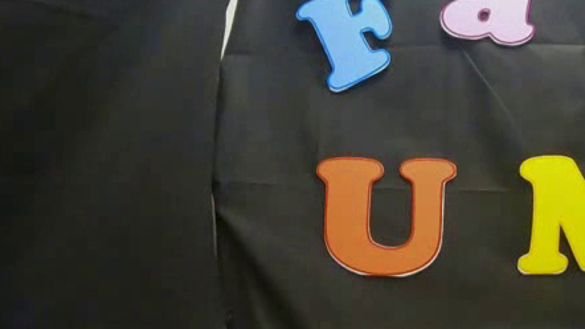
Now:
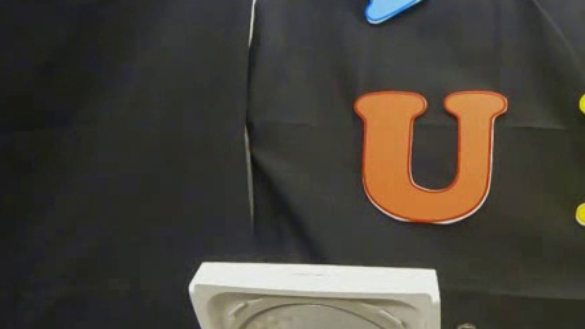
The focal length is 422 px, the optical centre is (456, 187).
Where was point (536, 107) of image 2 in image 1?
[481, 172]
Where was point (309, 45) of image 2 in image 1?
[273, 107]
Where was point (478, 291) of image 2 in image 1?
out of view
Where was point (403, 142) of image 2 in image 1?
[362, 203]
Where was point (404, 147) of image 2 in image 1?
[363, 208]
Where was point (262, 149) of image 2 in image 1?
[228, 208]
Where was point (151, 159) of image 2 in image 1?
[128, 210]
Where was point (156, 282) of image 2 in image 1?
[129, 326]
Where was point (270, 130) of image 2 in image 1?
[235, 186]
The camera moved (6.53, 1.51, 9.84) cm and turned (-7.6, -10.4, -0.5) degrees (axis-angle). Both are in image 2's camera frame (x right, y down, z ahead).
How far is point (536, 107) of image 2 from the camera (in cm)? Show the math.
Same point in image 1: (481, 172)
Lens distortion: too large to triangulate
Depth by eye ~ 77.3 cm
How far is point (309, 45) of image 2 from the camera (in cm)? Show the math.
Same point in image 1: (273, 107)
Lens distortion: too large to triangulate
Depth by eye ~ 85.6 cm
